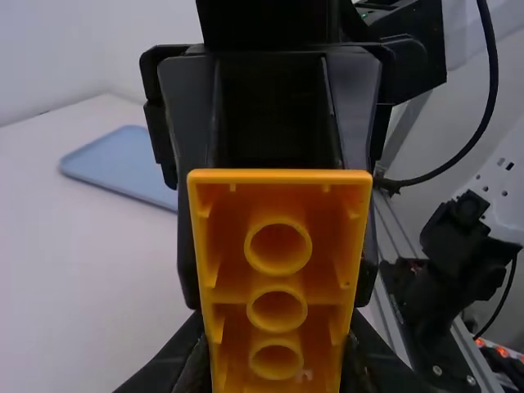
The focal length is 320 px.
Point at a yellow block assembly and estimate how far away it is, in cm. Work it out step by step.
Pixel: (279, 232)
Endpoints: (199, 280), (356, 280)
Apparent span = 356 − 199 = 157 px
True span ≈ 3.3 cm
Distance = focal length × true span ÷ apparent span = 320 × 3.3 ÷ 157 = 6.7 cm
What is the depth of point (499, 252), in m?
0.334
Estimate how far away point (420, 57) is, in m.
0.192
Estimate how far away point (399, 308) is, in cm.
42.7
